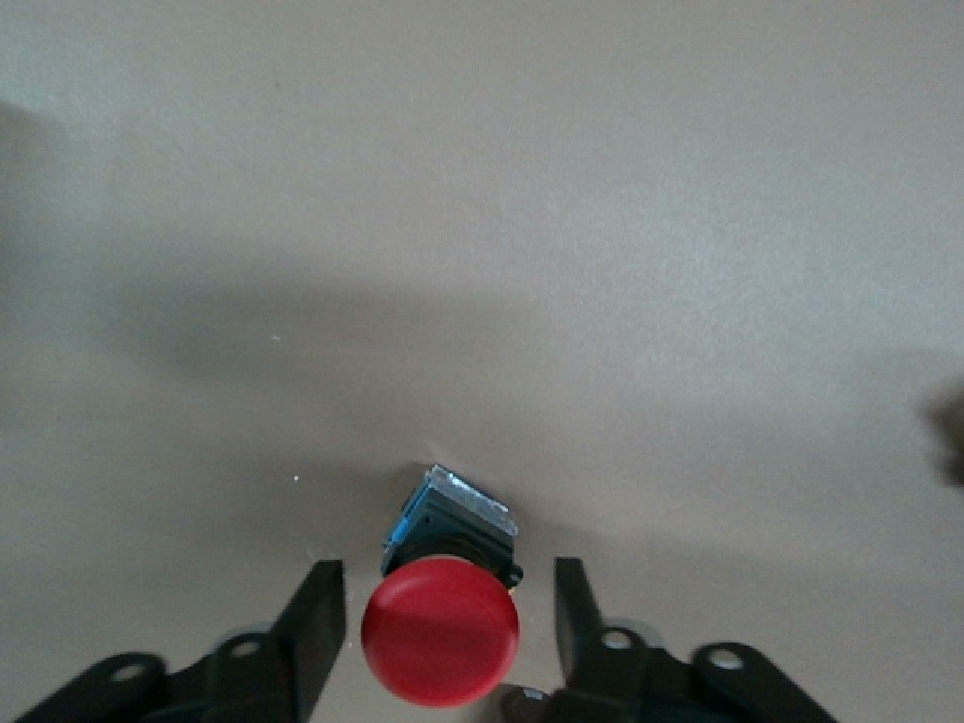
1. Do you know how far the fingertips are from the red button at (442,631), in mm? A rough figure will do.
approx 27 millimeters
